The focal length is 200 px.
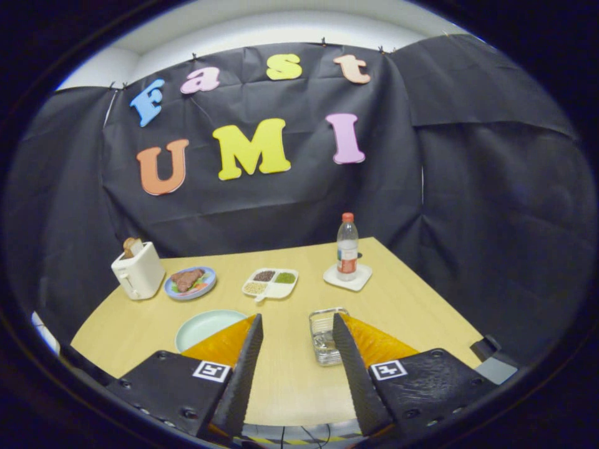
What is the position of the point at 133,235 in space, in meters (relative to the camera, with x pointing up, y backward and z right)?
(-0.064, -0.870, -0.971)

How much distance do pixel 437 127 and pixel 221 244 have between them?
4.293ft

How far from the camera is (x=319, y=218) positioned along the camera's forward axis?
102.9cm

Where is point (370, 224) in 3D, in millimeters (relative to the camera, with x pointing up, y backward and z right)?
(-1, -1040, 385)

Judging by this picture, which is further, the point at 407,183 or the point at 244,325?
the point at 407,183

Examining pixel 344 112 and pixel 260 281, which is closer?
pixel 260 281

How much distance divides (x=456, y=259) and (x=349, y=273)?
63.6cm

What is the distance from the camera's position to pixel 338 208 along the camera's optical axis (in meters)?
1.023

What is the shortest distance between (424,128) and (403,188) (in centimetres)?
41.0

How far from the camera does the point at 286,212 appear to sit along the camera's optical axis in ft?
3.304

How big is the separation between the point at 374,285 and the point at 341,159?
27.92 inches

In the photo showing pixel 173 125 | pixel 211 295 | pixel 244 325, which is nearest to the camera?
pixel 244 325

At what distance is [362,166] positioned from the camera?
971 mm

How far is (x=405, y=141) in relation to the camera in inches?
33.92

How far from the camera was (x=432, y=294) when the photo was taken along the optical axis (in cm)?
43.6

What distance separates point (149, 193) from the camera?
845 mm

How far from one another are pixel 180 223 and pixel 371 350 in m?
1.095

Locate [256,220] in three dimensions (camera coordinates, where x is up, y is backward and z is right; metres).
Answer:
(0.024, -1.002, -0.216)

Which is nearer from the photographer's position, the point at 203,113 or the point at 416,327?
the point at 416,327

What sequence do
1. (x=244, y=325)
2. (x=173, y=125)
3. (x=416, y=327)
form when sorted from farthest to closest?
1. (x=173, y=125)
2. (x=416, y=327)
3. (x=244, y=325)

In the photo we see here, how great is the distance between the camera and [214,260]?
84.9cm

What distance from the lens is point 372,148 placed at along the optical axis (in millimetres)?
938

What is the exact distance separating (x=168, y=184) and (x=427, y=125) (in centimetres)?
137.9
